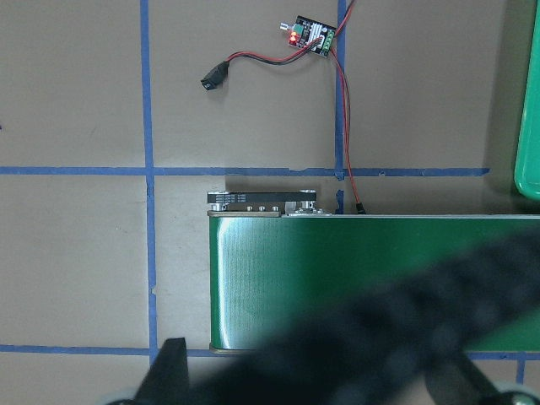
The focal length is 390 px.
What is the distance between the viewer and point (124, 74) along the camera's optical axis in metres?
0.49

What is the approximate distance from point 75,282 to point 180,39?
339mm

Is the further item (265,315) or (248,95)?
(248,95)

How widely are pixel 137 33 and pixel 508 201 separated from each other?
50.4 centimetres

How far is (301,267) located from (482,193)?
9.89 inches

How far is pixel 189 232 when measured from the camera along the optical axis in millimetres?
501

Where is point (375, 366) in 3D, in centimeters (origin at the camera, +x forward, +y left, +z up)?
(15.1, -4.0, -6.3)

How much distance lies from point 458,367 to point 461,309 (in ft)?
0.27

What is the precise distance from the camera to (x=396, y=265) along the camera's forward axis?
1.379 feet

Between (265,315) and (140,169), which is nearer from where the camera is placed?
(265,315)

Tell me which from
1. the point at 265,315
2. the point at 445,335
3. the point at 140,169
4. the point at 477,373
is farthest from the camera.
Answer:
the point at 140,169

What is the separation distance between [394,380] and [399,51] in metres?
0.42

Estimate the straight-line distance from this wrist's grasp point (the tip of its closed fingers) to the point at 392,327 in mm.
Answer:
38

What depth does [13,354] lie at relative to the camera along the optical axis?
0.52 metres

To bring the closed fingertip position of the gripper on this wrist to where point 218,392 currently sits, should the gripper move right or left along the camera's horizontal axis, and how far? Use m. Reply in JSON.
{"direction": "left", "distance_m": 0.031}

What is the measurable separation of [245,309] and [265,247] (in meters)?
0.07

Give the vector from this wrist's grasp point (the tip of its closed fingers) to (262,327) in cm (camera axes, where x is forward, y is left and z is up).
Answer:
(27.1, 2.3, -7.9)

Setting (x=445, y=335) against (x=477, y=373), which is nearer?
(x=477, y=373)

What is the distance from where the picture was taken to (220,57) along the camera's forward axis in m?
0.48

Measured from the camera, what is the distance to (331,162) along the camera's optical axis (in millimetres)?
488

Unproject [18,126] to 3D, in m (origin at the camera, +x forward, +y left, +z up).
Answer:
(0.496, 0.323, 0.098)

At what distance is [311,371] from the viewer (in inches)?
5.55

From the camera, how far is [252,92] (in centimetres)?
48.3

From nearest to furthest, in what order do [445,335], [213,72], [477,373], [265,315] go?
[477,373]
[445,335]
[265,315]
[213,72]

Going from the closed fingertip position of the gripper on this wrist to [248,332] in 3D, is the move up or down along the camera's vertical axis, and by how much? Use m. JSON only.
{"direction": "down", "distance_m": 0.085}

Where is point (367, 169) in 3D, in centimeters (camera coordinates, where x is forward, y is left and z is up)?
(48.7, -11.8, 4.3)

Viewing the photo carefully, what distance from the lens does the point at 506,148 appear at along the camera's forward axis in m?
0.48
